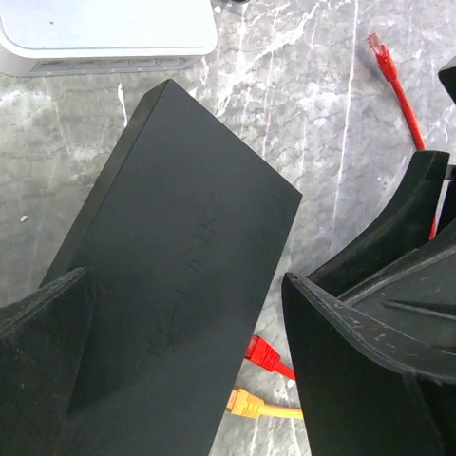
Report the distance the red plug at (261,353) lies ahead of the fingertips along the gripper's heading. Use cm.
0.7
How far is the red plug at (261,353) laterally from where the fingertips are in cm? Use signs: + is left.
-3.7
Q: how far are the fingertips from the yellow plug at (247,406) in cm?
10.2
